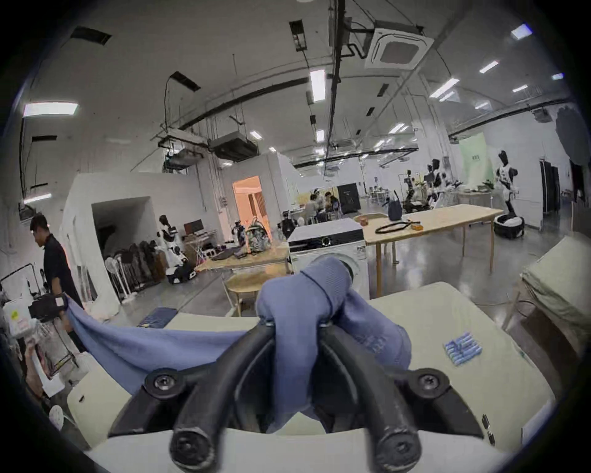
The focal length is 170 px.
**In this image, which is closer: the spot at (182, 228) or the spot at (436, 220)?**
Out of the spot at (182, 228) and the spot at (436, 220), closest to the camera is the spot at (436, 220).

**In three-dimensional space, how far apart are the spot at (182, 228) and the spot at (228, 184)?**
The distance from the spot at (182, 228) to the spot at (228, 184) is 2.45 m.

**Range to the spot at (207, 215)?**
The camera is separated from the spot at (207, 215) by 5.91 m.

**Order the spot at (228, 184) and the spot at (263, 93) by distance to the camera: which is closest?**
Between the spot at (228, 184) and the spot at (263, 93), the one closer to the camera is the spot at (263, 93).

